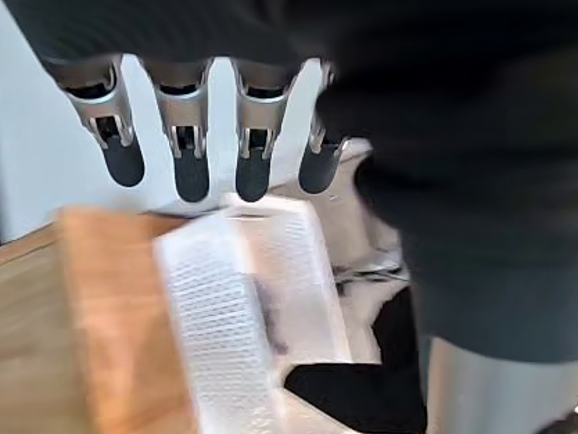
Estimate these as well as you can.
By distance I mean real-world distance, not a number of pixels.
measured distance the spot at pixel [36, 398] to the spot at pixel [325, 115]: 23.3 inches
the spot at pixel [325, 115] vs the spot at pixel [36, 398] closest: the spot at pixel [325, 115]
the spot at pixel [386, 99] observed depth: 2.8 inches
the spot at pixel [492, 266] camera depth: 3.1 inches
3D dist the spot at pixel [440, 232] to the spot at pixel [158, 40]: 2.4 inches
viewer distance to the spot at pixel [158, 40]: 3.3 inches
